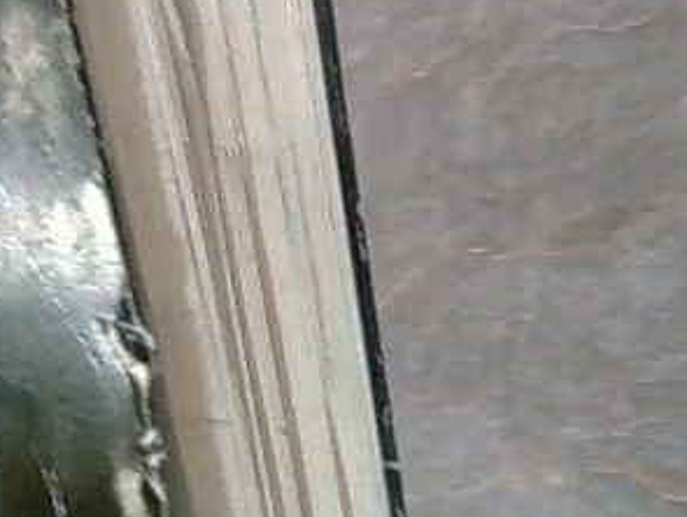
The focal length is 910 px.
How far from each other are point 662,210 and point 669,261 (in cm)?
2.1

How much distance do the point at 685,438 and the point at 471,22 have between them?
258mm

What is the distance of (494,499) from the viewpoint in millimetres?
392

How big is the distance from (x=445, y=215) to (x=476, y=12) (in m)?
0.11

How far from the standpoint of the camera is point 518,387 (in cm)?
39.2

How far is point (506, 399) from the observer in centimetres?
39.7

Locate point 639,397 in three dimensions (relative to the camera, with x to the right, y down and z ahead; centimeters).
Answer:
(11.0, 5.2, 32.9)

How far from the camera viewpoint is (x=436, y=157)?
1.585ft

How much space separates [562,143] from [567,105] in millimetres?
17

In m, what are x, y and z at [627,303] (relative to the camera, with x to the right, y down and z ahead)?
(0.110, 0.018, 0.343)

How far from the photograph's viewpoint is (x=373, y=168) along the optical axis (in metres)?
0.54

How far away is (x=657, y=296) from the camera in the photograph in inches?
12.97

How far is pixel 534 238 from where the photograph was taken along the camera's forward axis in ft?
1.31

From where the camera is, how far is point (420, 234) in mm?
484

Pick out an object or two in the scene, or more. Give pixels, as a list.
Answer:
- page block (241,315)
